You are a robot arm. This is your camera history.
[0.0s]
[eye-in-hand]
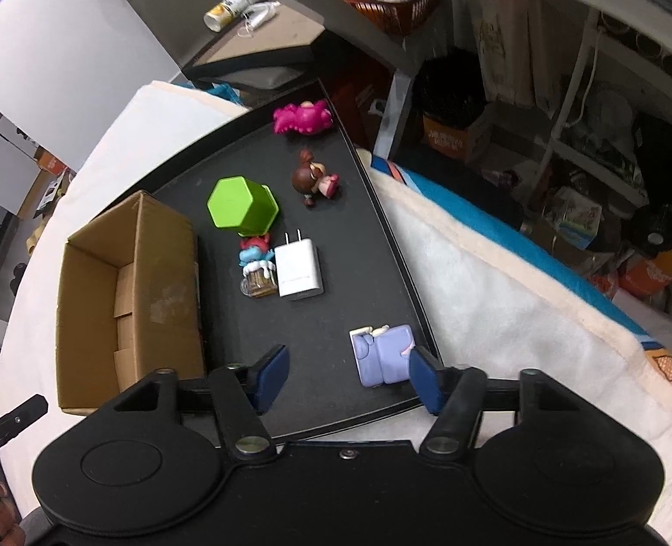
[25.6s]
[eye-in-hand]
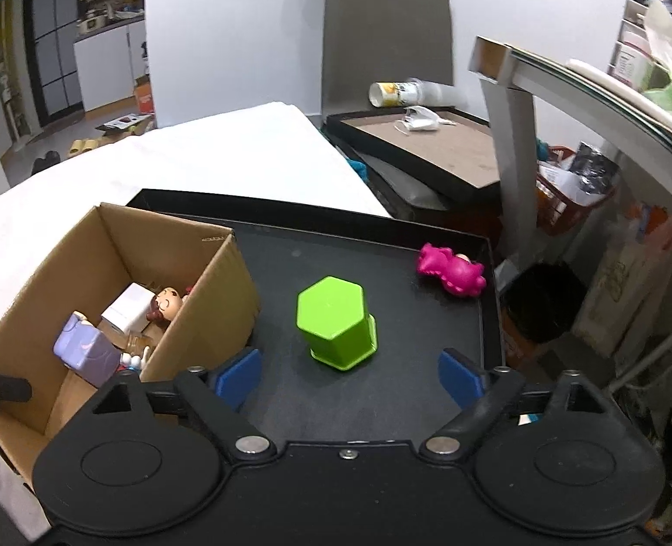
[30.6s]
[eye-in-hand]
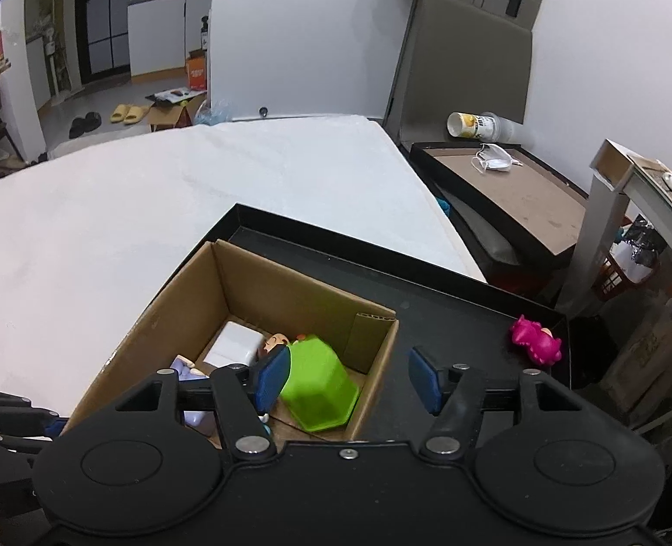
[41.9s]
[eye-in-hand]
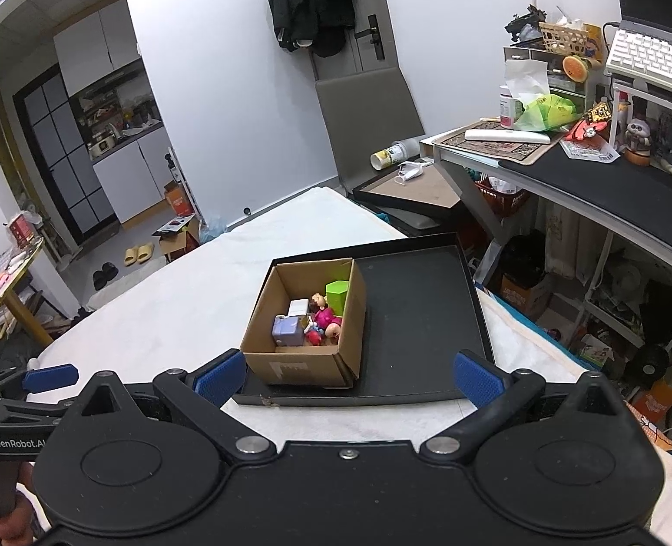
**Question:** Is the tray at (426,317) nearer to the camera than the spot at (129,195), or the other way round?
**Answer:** the tray at (426,317)

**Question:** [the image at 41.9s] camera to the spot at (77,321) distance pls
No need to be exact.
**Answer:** 61 inches

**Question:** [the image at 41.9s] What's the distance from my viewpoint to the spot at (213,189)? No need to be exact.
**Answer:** 69 inches

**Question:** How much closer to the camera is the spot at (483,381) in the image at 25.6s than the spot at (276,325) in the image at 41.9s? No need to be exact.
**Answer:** 18 inches

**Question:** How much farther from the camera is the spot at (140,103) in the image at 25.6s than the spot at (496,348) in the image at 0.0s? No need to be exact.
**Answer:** 54 inches

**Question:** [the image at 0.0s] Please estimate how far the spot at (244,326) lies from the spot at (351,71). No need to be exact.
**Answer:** 22 inches

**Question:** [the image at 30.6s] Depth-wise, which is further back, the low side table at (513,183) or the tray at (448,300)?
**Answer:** the low side table

